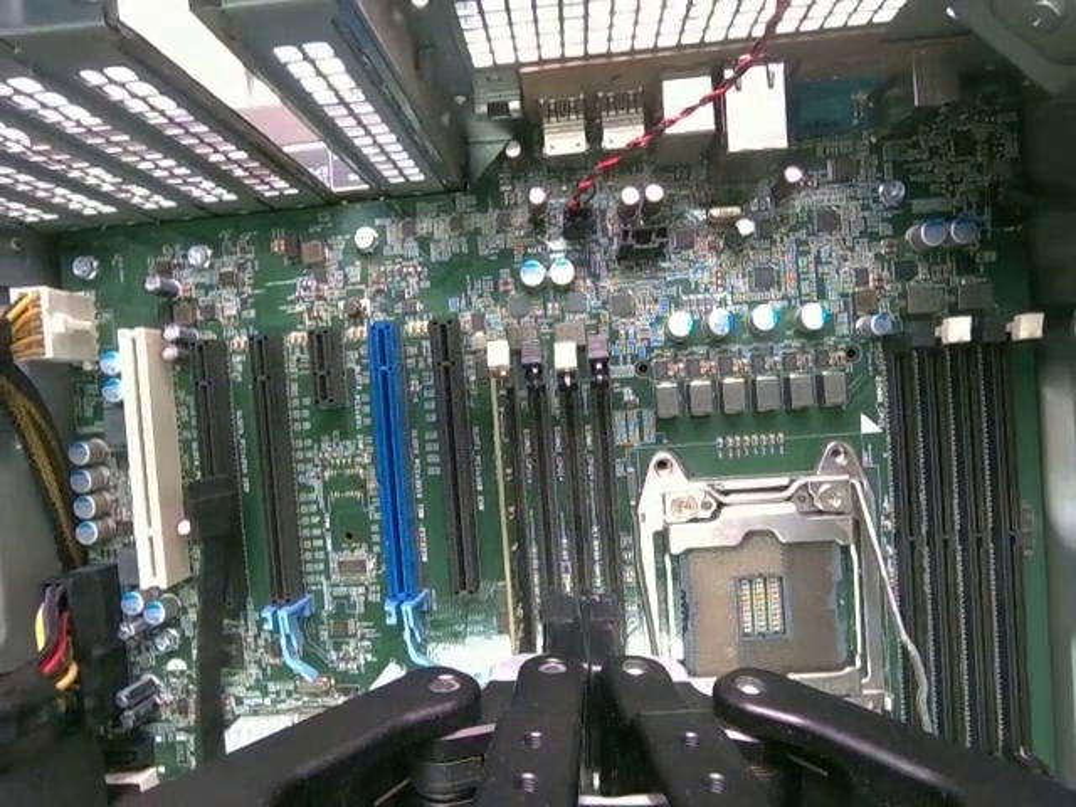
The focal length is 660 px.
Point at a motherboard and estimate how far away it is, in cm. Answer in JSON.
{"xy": [723, 399], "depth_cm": 20.9}
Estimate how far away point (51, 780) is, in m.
0.191
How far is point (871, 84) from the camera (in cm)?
20.2
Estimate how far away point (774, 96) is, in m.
0.184
